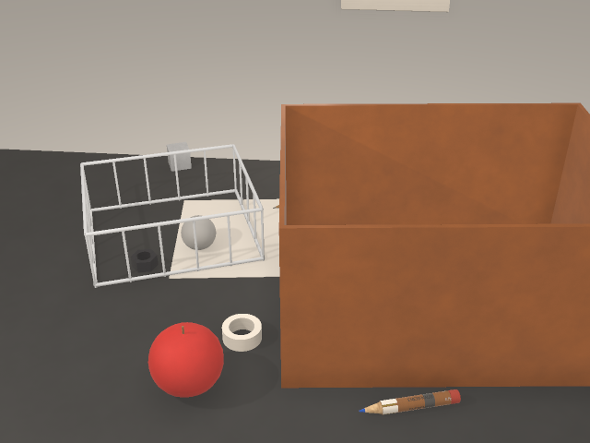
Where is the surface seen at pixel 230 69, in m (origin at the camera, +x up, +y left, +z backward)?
(0.705, 0.302, -3.369)

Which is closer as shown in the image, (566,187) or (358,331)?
(358,331)

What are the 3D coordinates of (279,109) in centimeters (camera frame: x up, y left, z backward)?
(46.3, 6.3, -299.5)

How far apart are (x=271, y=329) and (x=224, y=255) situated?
0.177m

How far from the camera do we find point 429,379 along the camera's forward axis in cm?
82.9

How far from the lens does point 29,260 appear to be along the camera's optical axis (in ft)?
3.426

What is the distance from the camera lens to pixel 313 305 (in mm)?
768

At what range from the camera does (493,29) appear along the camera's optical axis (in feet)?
12.667

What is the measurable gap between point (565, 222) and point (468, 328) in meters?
0.313

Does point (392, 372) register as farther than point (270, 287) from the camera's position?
No

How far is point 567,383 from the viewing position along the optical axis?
834 millimetres

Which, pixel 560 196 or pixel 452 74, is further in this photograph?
pixel 452 74

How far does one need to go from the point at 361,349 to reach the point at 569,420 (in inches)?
9.42

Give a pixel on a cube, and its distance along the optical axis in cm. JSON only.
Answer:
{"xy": [181, 159], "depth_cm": 126.0}

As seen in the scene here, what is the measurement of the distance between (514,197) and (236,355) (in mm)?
464

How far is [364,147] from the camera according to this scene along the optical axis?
0.996 metres

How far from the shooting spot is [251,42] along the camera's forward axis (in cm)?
367.9

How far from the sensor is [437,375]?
0.825 m
